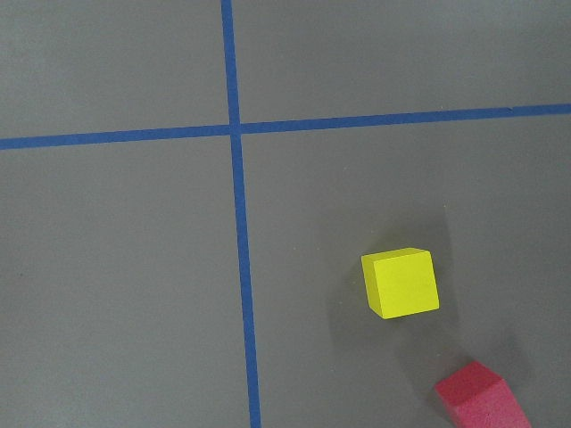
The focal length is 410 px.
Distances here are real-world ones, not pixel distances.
[INFO] point (240, 16) / point (393, 298) distance: 296 millimetres.
[INFO] point (215, 27) z distance from camera: 395 millimetres.
[INFO] range point (215, 27) to point (439, 291): 332 millimetres.
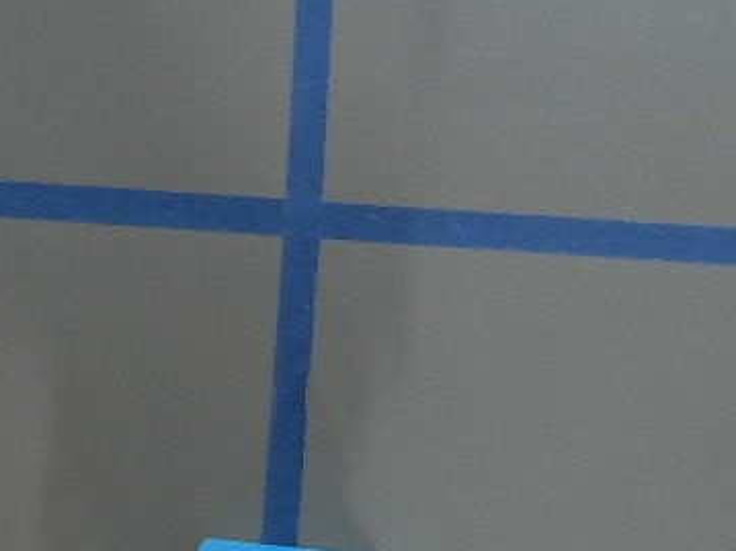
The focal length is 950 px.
[INFO] point (277, 109) / point (119, 521) distance: 120 millimetres.
[INFO] point (117, 134) z distance from camera: 258 millimetres.
[INFO] range point (718, 472) to point (117, 134): 186 millimetres.
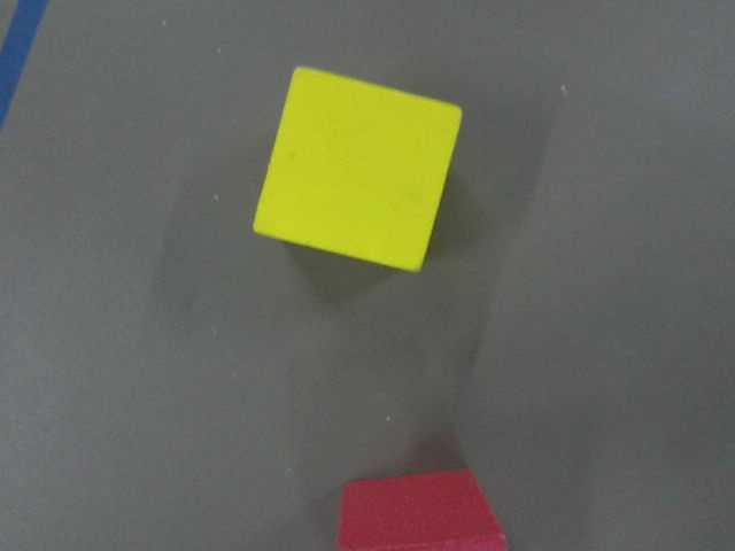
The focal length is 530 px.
[INFO] point (643, 473) / point (337, 357) distance: 127 millimetres.
[INFO] point (30, 489) z distance from camera: 204 millimetres.
[INFO] range point (548, 230) to point (200, 440): 155 millimetres.
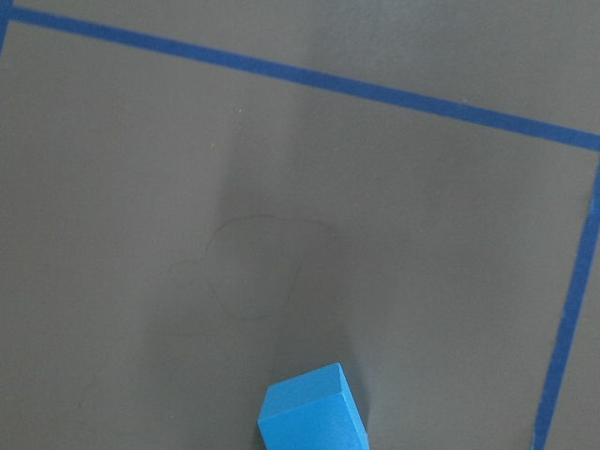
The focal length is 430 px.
[INFO] point (536, 122) / point (471, 188) distance: 58 millimetres.
[INFO] point (471, 188) z distance from camera: 272 millimetres.
[INFO] range point (496, 115) to point (61, 94): 280 millimetres.
